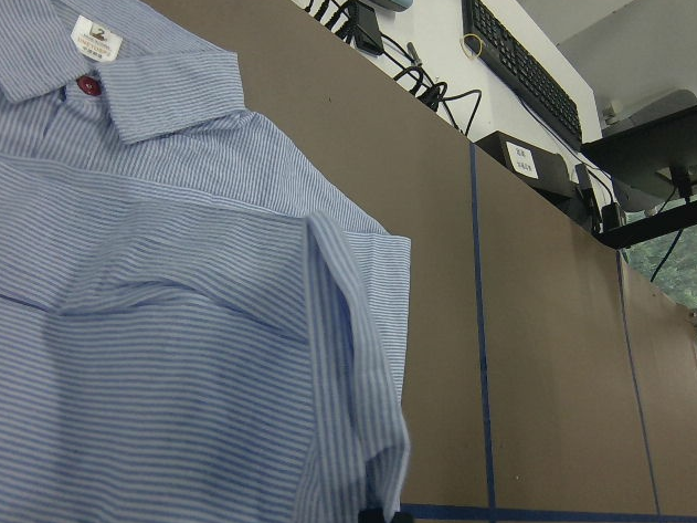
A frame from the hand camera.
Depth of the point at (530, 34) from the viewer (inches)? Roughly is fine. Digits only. 47
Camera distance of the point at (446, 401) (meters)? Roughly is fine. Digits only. 0.44
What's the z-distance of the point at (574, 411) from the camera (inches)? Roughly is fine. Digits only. 24
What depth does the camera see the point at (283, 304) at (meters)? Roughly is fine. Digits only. 0.29
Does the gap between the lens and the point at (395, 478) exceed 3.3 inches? Yes.
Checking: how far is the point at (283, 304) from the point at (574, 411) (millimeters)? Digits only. 459
